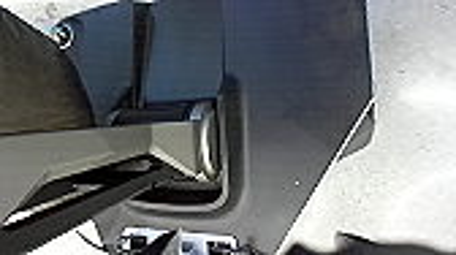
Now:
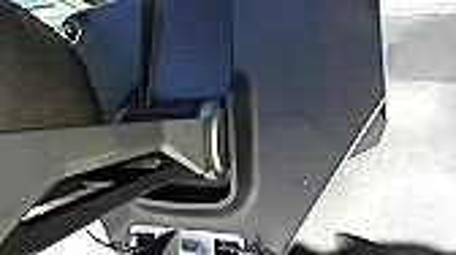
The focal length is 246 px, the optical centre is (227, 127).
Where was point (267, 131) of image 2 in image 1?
[258, 133]
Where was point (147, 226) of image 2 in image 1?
[140, 229]
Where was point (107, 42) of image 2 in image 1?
[98, 45]
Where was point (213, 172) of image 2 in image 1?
[204, 174]
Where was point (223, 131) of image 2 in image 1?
[215, 133]
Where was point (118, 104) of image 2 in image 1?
[109, 107]
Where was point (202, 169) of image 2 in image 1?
[193, 172]
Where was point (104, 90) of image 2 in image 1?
[96, 94]
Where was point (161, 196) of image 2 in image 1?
[152, 199]
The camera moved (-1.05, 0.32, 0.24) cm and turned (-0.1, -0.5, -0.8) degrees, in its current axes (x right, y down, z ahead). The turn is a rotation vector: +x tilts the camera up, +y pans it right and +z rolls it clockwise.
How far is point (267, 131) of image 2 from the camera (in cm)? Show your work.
Match in image 1: (258, 133)
Lens distortion: small
With the camera's turn undone = (258, 133) rotated by (0.1, 0.5, 0.8) degrees = (260, 133)
Parallax in x = 260 − 267 = -7 px, too small to triangulate
Depth by eye ≈ 38.8 cm
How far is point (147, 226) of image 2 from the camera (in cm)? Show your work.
Match in image 1: (140, 229)
Lens distortion: small
With the camera's turn undone = (140, 229) rotated by (0.1, 0.5, 0.8) degrees = (141, 227)
Parallax in x = 141 − 147 = -6 px, too small to triangulate
Depth by eye ≈ 46.3 cm
